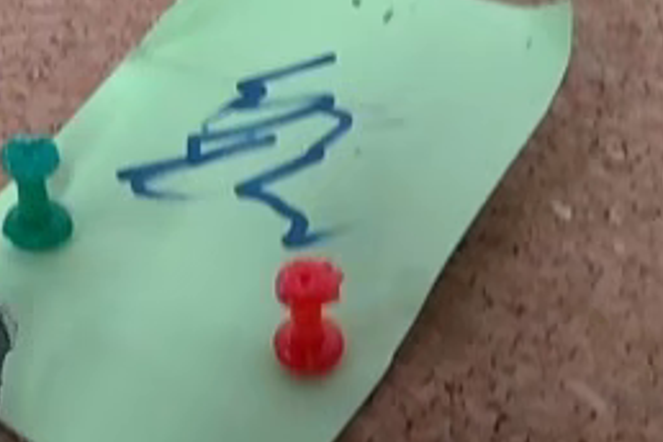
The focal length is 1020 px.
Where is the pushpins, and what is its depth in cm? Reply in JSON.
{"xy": [309, 309], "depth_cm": 10.3}
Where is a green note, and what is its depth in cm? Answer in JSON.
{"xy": [232, 217], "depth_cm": 11.9}
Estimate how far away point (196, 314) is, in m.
0.114
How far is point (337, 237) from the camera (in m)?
0.116
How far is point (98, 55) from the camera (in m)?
0.136
